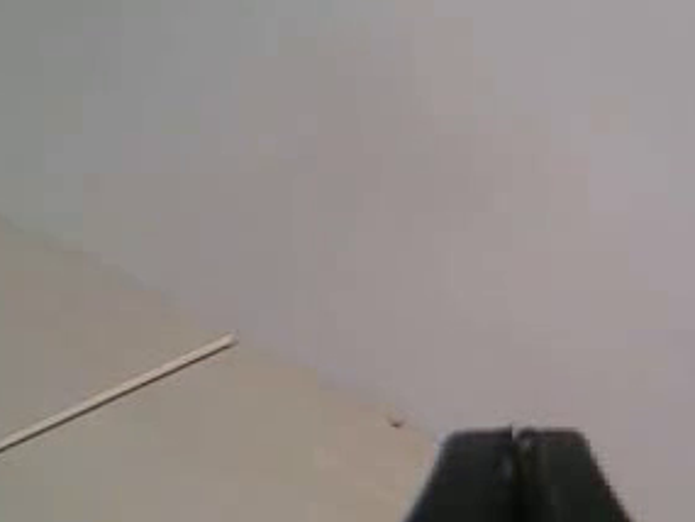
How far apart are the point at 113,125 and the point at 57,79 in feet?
0.163

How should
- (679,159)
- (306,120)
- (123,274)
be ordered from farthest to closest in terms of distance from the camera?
1. (123,274)
2. (306,120)
3. (679,159)

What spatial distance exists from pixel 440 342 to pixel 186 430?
16.2 cm

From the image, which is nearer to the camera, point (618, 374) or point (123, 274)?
point (618, 374)

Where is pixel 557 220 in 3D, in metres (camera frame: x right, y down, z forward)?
(0.122, -0.023, 0.693)

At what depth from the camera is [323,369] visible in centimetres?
80.3

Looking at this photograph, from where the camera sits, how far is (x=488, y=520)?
97 mm

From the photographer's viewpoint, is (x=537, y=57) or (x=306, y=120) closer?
(x=537, y=57)

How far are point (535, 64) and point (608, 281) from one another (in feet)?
0.439

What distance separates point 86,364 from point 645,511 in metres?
0.345

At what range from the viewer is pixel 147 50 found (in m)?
0.789

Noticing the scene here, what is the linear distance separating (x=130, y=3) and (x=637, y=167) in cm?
34.3

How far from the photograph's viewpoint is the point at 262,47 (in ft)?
2.455

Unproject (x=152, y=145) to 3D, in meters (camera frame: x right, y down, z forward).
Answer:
(-0.127, -0.077, 0.814)

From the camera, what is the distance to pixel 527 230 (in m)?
0.703

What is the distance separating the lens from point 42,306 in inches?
31.53

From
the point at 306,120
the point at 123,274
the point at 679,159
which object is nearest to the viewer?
the point at 679,159

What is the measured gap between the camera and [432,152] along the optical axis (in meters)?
0.717

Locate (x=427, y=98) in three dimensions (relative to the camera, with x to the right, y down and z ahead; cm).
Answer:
(4.7, -9.6, 70.6)

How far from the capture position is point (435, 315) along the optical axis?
752 millimetres

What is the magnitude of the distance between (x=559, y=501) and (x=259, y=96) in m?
0.677

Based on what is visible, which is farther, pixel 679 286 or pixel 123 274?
pixel 123 274

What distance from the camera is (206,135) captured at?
0.790 metres
